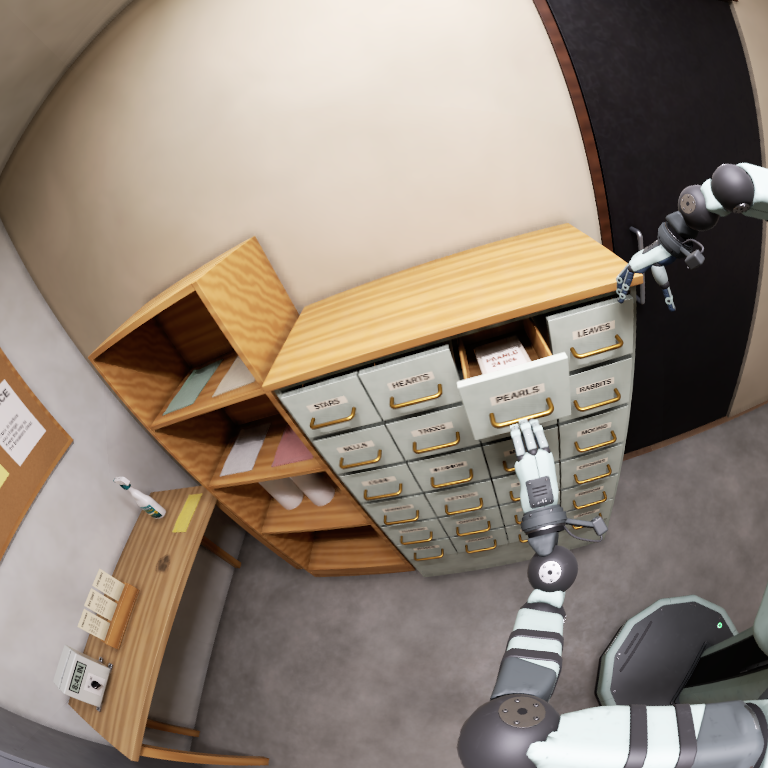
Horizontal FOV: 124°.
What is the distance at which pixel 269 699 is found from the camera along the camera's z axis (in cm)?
116.4

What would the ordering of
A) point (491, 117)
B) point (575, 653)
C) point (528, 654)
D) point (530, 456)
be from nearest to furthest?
point (528, 654) → point (530, 456) → point (491, 117) → point (575, 653)

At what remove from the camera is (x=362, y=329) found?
0.807 meters

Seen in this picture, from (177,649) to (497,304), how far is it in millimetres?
2089

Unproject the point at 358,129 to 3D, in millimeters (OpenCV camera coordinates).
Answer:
(-67, -668, 768)

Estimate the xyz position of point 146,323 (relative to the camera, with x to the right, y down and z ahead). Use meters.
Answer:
(-0.873, -0.222, 1.096)

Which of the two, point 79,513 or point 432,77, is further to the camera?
point 79,513

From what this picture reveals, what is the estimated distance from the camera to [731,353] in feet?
3.498

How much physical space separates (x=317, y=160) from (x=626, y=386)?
98.4 cm

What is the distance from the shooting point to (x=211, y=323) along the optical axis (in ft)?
3.766

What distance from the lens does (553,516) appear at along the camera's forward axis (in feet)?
1.328

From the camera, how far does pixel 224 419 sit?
1.402m

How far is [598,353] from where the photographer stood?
627 millimetres

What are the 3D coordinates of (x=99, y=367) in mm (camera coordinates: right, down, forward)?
(-894, -52, 870)

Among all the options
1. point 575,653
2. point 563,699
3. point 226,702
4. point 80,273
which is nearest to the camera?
point 563,699

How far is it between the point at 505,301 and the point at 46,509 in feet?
5.911

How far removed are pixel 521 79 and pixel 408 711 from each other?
2.145 metres

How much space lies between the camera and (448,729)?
34.81 inches

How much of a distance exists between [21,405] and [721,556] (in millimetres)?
2992

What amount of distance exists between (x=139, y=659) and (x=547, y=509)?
1.364 m

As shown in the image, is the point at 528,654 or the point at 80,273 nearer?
the point at 528,654

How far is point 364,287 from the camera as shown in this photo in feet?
3.365

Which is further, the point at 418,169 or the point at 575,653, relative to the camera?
the point at 575,653
